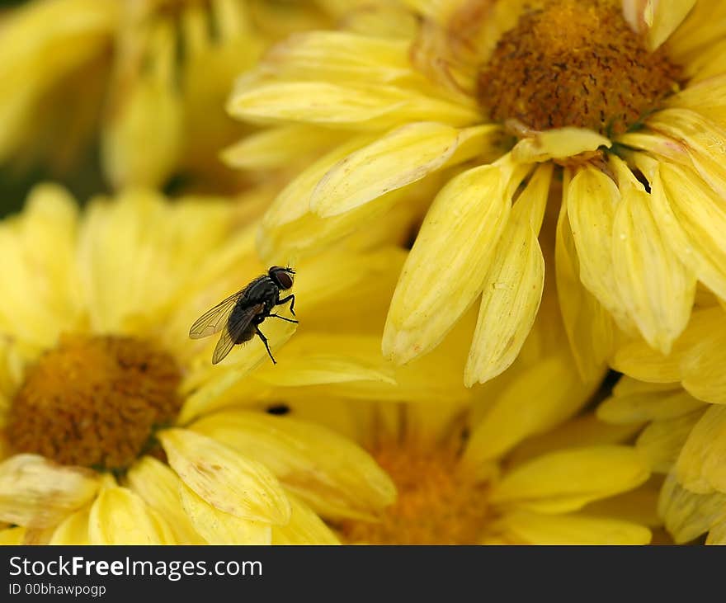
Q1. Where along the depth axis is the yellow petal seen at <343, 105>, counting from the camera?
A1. 12.2 cm

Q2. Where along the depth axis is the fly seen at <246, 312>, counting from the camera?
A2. 12.1 cm

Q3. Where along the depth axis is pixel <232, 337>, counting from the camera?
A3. 12.1 cm

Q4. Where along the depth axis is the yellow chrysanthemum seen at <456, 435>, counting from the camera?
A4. 13.5 cm

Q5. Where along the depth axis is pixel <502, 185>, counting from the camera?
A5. 11.4 cm

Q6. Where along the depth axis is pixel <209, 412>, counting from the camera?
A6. 12.7 cm

